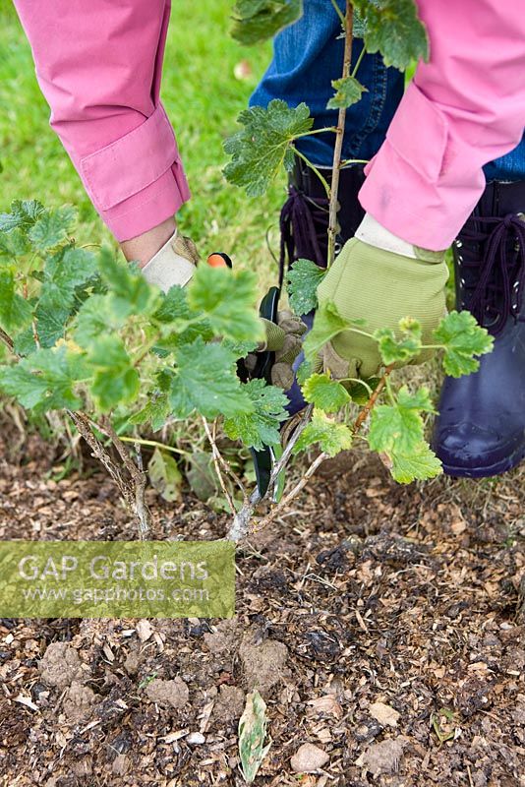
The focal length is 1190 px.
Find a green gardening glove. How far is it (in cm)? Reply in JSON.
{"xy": [379, 301], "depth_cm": 93.6}
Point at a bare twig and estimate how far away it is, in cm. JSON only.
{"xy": [256, 497], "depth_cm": 103.2}
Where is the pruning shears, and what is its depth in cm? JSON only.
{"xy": [262, 374], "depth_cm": 101.6}
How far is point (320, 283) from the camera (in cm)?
96.2
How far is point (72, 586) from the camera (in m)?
1.063
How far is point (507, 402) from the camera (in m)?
1.230
